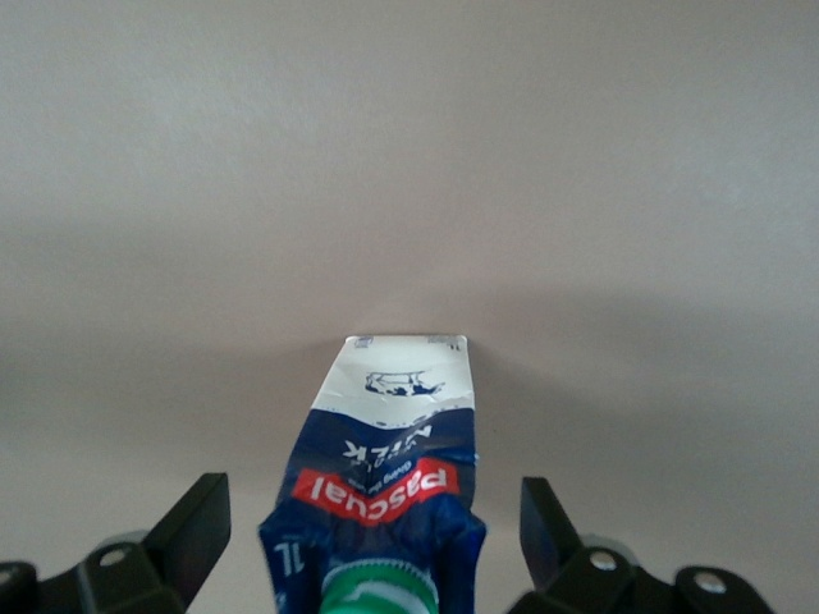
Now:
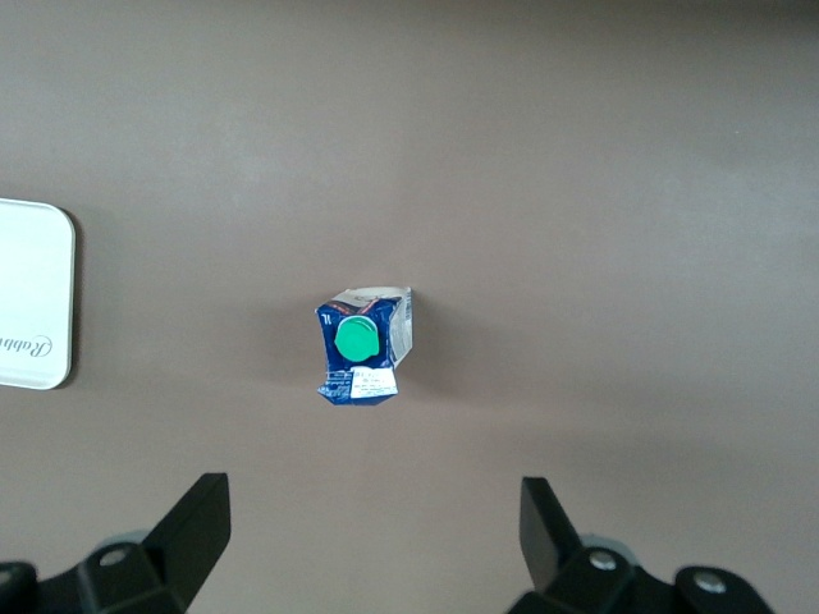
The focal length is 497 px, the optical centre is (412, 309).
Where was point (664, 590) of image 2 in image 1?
on the gripper
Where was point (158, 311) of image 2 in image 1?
[11, 361]
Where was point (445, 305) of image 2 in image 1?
[528, 370]
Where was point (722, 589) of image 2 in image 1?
on the gripper
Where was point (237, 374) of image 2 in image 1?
[157, 470]
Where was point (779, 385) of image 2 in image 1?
out of view
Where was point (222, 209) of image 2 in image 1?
[114, 181]
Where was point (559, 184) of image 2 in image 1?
[769, 152]
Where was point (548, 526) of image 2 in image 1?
on the gripper
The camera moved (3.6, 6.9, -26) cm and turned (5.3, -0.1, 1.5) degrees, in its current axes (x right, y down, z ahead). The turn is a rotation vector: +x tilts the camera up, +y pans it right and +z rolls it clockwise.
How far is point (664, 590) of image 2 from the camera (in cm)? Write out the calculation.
Same point in image 1: it moves with the camera, so can't triangulate
Depth by eye ≈ 10.1 cm
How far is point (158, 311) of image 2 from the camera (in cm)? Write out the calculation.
Same point in image 1: (11, 361)
Lens distortion: small
Corrected for the turn = (11, 361) rotated by (-5.3, 0.1, -1.5) degrees = (9, 419)
Disparity in x = 9 − 158 = -149 px
Pixels from centre = 9 − 412 = -403 px
Depth = (focal length × move right − pixels from centre × move ahead) ÷ disparity = (497 × 3.6 − (-403) × (-26)) ÷ (-149) = (1789.2 − 10478) ÷ (-149) = -8688.8 ÷ (-149) = 58.3 cm
